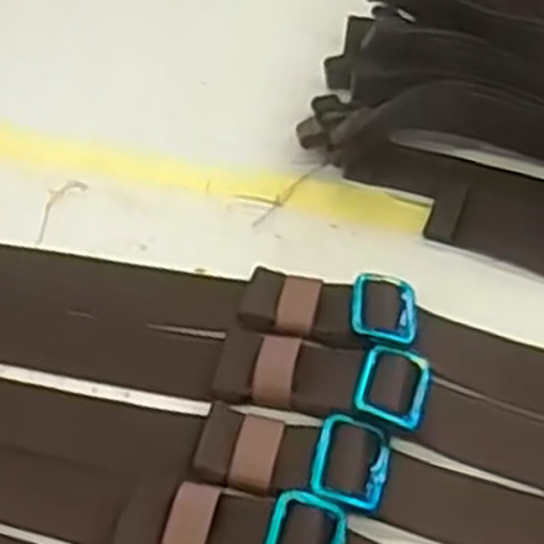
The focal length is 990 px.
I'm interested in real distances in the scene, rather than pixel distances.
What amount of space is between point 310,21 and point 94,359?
0.893ft

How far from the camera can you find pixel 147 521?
1.402 feet

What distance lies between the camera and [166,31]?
24.98 inches

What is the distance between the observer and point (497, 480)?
46.0 cm

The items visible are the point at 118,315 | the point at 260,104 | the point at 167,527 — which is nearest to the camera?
the point at 167,527

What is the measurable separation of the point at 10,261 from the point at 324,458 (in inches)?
8.12

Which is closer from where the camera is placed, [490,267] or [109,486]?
[109,486]

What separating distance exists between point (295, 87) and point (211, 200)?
95 millimetres

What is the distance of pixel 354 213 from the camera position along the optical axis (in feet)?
1.775

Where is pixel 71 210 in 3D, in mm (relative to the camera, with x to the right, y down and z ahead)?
(-113, -35, 550)

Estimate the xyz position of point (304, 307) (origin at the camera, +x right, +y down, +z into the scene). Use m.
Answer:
(0.016, 0.017, 0.489)

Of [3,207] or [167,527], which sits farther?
[3,207]

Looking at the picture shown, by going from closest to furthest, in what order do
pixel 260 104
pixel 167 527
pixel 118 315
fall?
pixel 167 527 → pixel 118 315 → pixel 260 104

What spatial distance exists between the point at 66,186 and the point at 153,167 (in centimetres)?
5.1

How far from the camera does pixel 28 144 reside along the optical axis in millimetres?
582

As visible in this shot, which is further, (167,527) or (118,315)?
(118,315)

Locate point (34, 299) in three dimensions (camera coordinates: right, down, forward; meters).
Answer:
(-0.124, 0.015, 0.514)

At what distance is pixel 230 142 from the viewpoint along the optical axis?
1.885ft

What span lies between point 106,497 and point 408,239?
0.207 metres

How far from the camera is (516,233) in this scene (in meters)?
0.527

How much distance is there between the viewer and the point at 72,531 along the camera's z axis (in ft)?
1.402

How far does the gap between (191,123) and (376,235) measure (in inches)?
5.37

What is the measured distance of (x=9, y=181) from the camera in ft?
1.846
